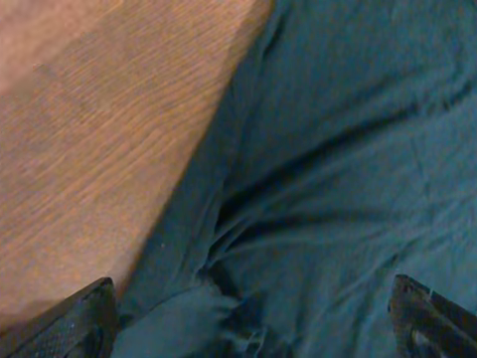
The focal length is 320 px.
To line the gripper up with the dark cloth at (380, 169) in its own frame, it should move 10.7 centimetres to the right and 4.3 centimetres down.
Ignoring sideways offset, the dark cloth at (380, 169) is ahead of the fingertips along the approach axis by 18.4 centimetres.
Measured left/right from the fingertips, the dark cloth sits 10.7 centimetres to the right.
